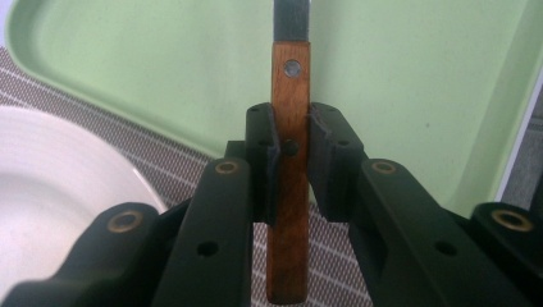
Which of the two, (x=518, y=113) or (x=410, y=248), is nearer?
(x=410, y=248)

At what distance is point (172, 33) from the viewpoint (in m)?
0.157

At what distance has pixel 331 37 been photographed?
14.9 cm

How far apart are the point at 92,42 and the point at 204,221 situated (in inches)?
6.14

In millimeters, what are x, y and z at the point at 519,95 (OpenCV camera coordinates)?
(115, -27, 128)

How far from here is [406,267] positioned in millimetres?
54

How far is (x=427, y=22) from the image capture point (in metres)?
0.146

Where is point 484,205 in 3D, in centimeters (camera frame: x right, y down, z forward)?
(5.2, 1.3, 6.7)

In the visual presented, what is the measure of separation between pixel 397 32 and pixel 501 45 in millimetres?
52

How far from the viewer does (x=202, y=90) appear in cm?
15.1

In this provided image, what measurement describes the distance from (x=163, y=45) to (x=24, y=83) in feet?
0.288

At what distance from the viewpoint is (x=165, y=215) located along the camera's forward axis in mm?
72

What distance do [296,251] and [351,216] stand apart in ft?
0.084

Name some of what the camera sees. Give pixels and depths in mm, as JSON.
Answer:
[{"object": "brown wooden handle", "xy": [291, 168], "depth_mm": 101}, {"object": "tray", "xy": [411, 77], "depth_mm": 143}]

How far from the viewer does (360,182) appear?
0.255 ft

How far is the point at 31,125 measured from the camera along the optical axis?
0.399ft

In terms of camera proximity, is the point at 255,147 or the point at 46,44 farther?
the point at 46,44

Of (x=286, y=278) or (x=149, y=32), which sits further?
(x=149, y=32)
